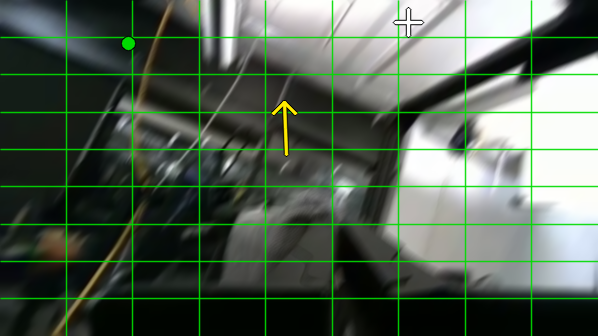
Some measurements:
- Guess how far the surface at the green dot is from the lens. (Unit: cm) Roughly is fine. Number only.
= 310
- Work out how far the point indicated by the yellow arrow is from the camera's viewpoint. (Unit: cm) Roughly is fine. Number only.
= 374
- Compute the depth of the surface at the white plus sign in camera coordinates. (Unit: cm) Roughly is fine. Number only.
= 232
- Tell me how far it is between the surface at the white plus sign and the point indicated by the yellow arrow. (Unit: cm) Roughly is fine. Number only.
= 178
